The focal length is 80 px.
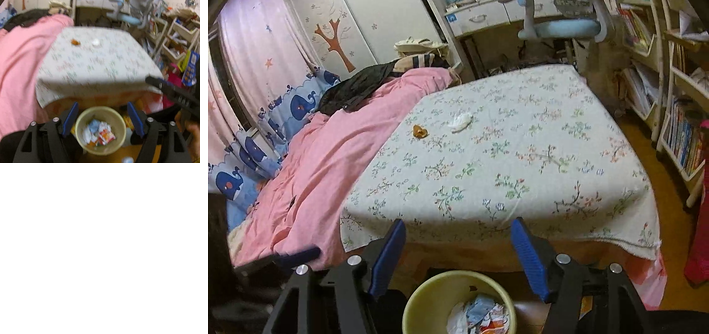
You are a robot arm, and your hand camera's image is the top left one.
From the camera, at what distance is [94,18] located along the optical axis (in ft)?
4.777

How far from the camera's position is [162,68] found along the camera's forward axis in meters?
0.792

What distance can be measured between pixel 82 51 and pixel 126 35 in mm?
432

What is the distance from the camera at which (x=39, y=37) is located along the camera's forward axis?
0.290 m

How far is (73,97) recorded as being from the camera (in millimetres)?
363

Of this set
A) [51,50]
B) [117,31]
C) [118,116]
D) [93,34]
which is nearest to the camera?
[51,50]

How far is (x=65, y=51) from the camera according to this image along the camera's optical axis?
0.308 metres

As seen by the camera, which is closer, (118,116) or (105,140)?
(118,116)

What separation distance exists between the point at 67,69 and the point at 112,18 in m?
0.825

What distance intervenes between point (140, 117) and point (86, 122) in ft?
1.453

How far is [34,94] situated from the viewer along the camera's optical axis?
0.188 metres

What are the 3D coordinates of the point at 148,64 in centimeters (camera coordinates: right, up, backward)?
(21.4, 7.3, -32.6)

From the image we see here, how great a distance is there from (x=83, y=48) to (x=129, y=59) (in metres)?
0.196

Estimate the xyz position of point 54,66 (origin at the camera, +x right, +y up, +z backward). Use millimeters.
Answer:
(-147, 47, -243)

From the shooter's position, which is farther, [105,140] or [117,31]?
[117,31]

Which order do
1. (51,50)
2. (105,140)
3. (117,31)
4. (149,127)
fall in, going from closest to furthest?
(149,127), (51,50), (105,140), (117,31)

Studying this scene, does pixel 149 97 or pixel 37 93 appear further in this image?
pixel 149 97

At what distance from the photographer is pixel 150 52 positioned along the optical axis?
923 millimetres

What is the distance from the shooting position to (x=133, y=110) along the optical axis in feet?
0.317

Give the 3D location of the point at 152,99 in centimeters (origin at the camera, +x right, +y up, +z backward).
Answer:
(27.9, -9.9, -38.6)

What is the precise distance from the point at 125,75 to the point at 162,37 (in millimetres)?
896

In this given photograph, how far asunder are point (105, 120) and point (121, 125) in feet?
0.498

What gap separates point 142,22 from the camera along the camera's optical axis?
660 millimetres
